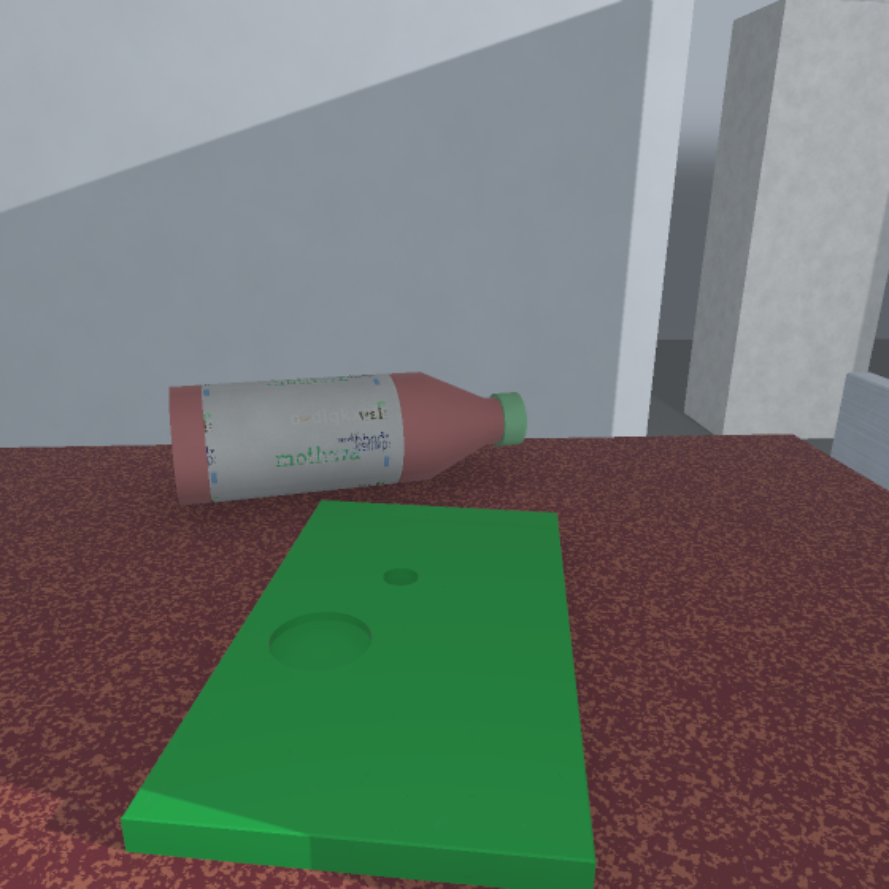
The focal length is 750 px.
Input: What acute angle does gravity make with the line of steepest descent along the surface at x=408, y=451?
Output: 7 deg.
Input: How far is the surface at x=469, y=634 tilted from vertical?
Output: 90 deg.
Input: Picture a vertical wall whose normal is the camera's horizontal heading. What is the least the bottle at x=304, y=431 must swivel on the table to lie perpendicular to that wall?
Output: 72 deg.
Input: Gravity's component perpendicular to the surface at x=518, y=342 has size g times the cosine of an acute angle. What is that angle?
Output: 90 deg.
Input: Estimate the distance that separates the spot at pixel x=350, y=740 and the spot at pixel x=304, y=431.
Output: 0.186 metres.
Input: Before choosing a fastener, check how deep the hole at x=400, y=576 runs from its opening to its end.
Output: 0.005 metres.
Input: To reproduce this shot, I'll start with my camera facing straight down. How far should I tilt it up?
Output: 71 deg.
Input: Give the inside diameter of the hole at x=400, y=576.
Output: 0.014 metres.
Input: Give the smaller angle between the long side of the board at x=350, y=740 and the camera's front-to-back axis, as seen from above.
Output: 5 deg.
